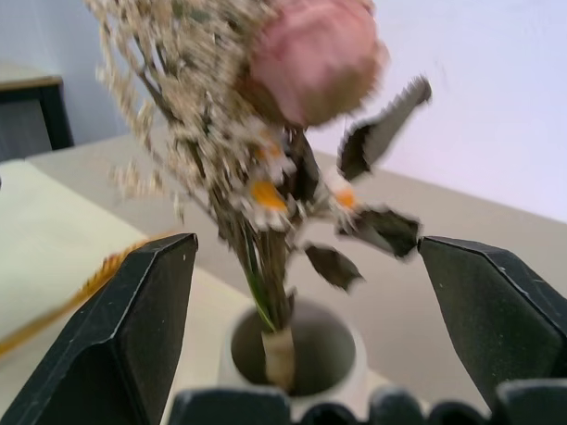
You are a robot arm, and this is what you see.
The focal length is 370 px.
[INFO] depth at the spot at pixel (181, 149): 12 centimetres
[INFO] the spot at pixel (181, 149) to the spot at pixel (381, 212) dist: 7 centimetres
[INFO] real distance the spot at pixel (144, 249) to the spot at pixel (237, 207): 5 centimetres
